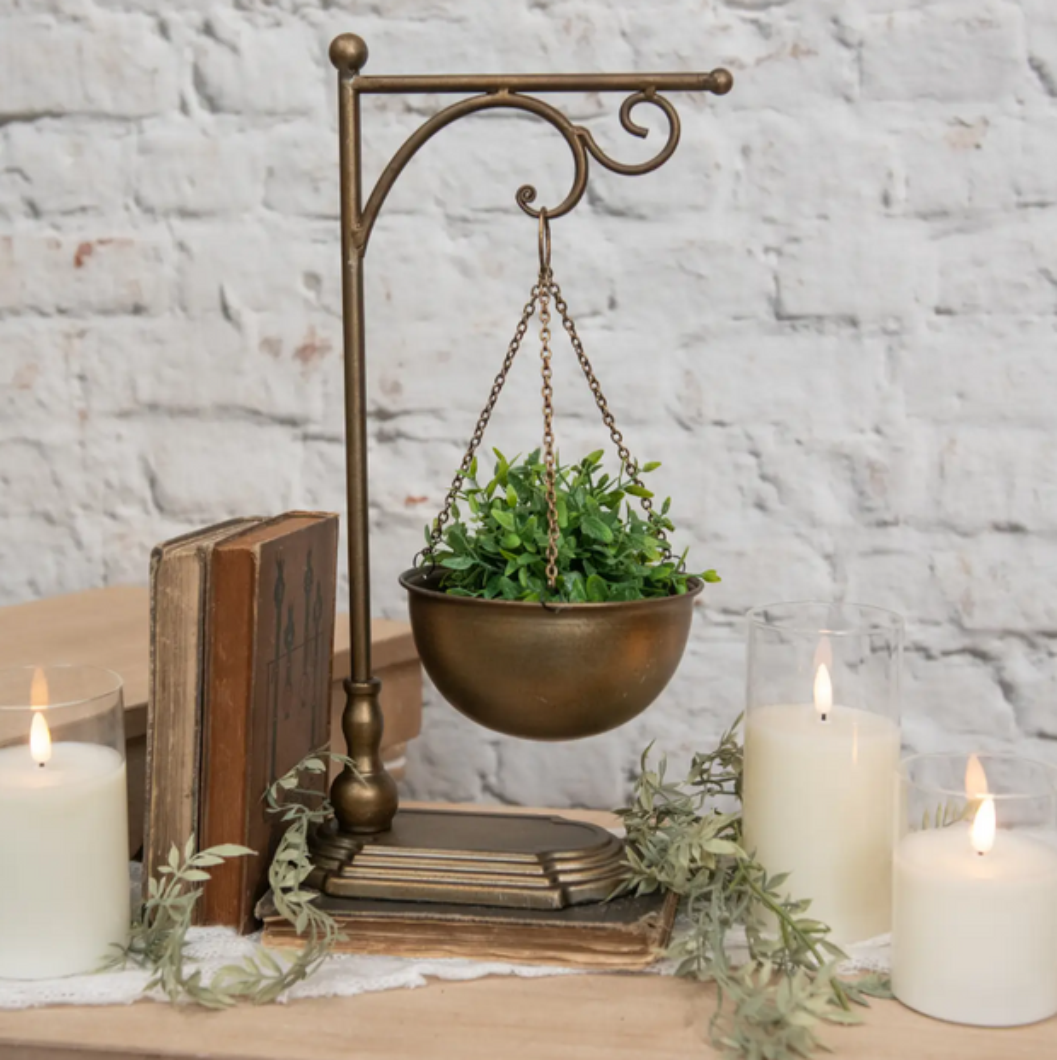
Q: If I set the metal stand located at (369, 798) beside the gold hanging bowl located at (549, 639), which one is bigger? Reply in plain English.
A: Probably the metal stand.
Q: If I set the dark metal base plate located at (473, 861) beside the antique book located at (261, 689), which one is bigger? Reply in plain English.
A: Probably the antique book.
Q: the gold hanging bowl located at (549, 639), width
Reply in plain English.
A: About 0.141 m, judging by the image.
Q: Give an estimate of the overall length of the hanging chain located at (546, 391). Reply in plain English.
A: Estimated 0.190 m.
